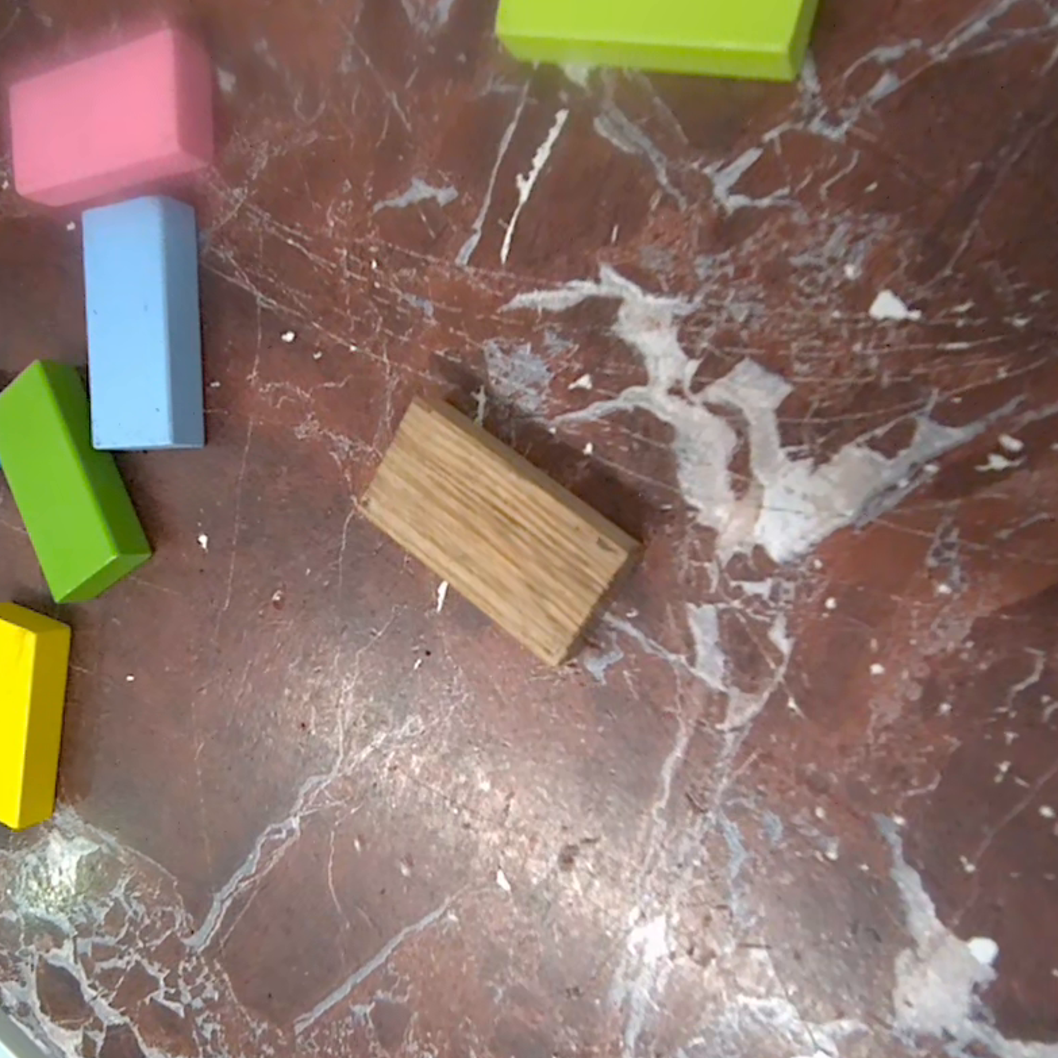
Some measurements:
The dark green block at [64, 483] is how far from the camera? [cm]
26.1 centimetres
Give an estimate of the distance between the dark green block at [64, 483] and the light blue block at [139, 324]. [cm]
5.0 centimetres
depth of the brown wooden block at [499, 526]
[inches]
7.9 inches
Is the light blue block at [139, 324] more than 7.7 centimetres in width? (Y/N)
N
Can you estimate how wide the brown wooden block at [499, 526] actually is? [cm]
3.2 centimetres
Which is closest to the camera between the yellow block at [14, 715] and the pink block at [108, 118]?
the pink block
